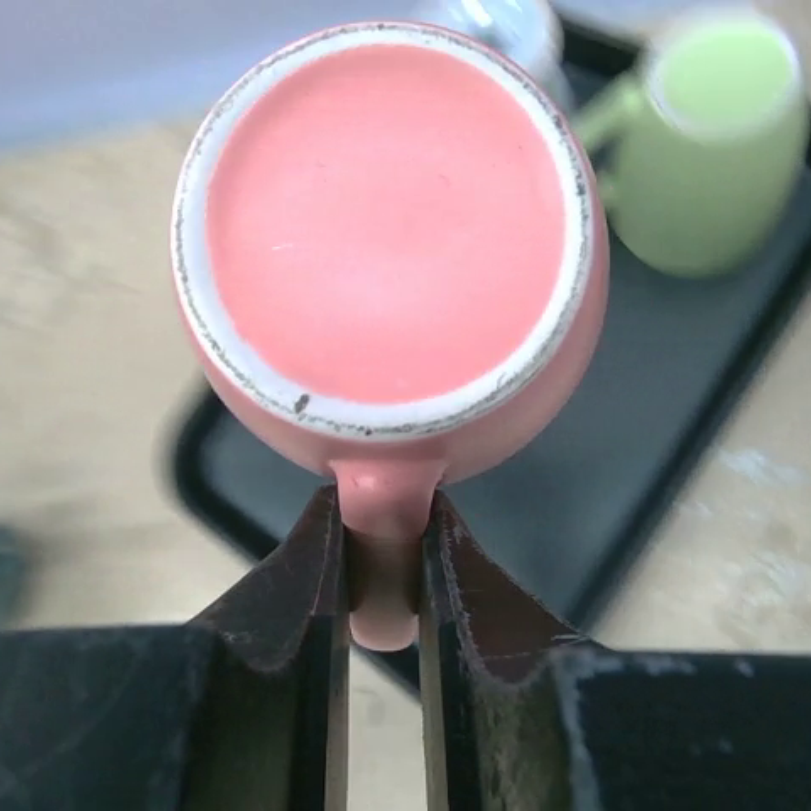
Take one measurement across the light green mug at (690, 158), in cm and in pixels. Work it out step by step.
Actual size ≈ 10.6 cm
Endpoints: (616, 231), (797, 55)
Size in the image = √((797 - 616)² + (231 - 55)²) = 252 px
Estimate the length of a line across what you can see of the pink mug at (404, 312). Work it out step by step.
Actual size ≈ 5.9 cm
Endpoints: (233, 410), (596, 204)
Size in the image = √((596 - 233)² + (410 - 204)²) = 417 px
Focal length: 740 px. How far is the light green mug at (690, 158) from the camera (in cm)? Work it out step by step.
Depth = focal length × actual size / size in the image = 740 × 10.6 / 252 = 31.1 cm
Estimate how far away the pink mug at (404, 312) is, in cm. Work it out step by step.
Depth = focal length × actual size / size in the image = 740 × 5.9 / 417 = 10.5 cm
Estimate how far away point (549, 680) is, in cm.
3.7
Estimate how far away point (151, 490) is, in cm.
42.9
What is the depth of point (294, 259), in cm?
10.2
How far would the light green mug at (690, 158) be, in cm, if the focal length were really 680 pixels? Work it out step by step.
Depth = focal length × actual size / size in the image = 680 × 10.6 / 252 = 28.6 cm
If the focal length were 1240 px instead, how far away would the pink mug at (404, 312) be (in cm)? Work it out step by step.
Depth = focal length × actual size / size in the image = 1240 × 5.9 / 417 = 17.5 cm
